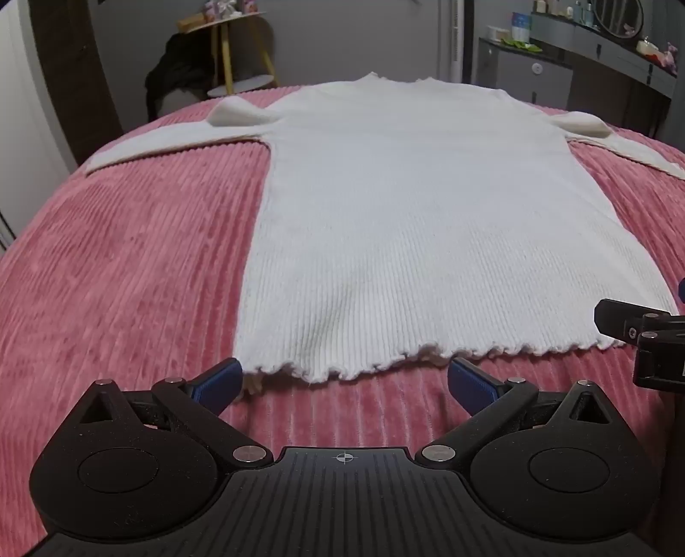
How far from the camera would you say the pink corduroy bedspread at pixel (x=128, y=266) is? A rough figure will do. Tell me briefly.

About 26 centimetres from the camera.

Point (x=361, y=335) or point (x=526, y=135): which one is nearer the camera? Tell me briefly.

Point (x=361, y=335) is closer.

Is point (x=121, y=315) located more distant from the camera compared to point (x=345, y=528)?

Yes

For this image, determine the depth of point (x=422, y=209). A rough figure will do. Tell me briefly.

The camera is 26 centimetres from point (x=422, y=209).

